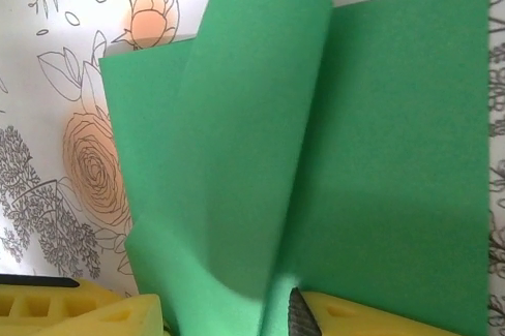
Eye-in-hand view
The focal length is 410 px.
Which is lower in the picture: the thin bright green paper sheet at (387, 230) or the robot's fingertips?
the robot's fingertips
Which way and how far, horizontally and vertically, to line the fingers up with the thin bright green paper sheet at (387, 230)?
2.9 centimeters right, 2.8 centimeters up
